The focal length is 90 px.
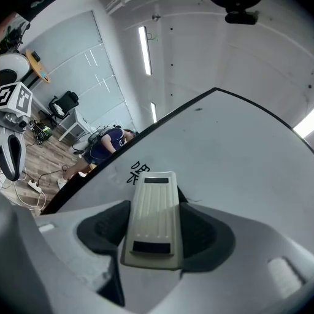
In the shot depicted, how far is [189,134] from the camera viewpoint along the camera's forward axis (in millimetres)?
205

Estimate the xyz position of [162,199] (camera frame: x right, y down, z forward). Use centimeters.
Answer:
(0.6, 4.6, 9.5)

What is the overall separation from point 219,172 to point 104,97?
3967 mm

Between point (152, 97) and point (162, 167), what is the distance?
4.503 metres

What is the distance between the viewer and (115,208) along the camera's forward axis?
7.1 centimetres

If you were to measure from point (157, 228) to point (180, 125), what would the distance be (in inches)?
8.65

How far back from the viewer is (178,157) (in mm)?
179

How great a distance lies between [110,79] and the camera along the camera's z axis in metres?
2.434

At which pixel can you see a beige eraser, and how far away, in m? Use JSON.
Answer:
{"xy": [153, 214], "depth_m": 0.083}

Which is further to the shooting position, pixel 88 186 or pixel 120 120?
pixel 120 120

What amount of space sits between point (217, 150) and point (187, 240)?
169 mm

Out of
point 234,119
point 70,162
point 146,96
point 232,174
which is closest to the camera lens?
point 232,174

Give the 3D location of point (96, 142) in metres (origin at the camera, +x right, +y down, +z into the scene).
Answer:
(-0.962, -0.227, 1.294)

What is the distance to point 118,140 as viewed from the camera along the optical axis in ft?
4.652

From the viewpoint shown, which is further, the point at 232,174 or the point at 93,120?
the point at 93,120

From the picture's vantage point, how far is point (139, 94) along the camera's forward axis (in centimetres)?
357.3

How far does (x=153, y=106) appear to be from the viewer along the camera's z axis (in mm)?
3298

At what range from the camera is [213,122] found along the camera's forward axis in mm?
212
